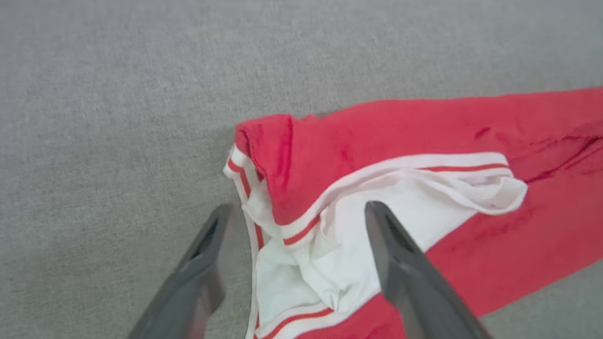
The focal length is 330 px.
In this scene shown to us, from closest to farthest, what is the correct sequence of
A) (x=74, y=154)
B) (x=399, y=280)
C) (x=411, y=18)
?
(x=399, y=280) → (x=74, y=154) → (x=411, y=18)

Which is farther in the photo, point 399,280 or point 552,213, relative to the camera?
point 552,213

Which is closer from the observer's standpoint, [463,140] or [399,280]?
[399,280]

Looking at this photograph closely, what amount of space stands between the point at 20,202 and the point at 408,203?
237 mm

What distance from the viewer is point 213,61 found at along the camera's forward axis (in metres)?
0.244

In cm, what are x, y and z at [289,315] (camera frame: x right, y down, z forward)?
(-0.7, 8.5, 19.0)

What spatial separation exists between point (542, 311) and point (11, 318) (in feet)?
1.162

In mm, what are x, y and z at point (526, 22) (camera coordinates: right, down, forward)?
(218, -143, 305)

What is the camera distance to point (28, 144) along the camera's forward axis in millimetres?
208

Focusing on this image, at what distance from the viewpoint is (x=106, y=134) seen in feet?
0.710

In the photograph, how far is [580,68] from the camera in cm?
29.8

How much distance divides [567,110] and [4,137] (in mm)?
405

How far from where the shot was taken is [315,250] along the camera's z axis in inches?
7.08

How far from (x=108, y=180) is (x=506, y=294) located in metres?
0.279

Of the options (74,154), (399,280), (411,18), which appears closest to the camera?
(399,280)

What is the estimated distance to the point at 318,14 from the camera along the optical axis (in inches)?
10.63

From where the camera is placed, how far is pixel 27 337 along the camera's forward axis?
0.587 ft

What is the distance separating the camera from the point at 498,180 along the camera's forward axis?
0.207 meters

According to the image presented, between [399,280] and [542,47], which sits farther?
[542,47]

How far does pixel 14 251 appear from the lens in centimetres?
18.9

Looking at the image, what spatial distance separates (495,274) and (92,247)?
26.1 cm

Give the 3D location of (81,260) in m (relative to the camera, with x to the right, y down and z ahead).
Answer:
(-0.131, 0.054, 0.193)

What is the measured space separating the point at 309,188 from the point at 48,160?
0.170 metres
